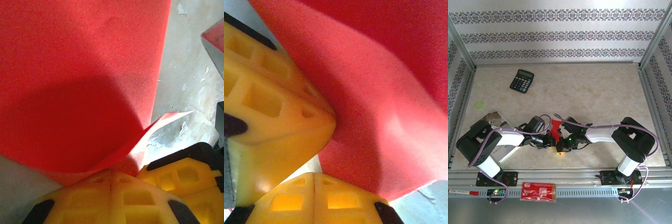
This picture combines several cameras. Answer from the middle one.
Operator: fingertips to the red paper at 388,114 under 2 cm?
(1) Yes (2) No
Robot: 2
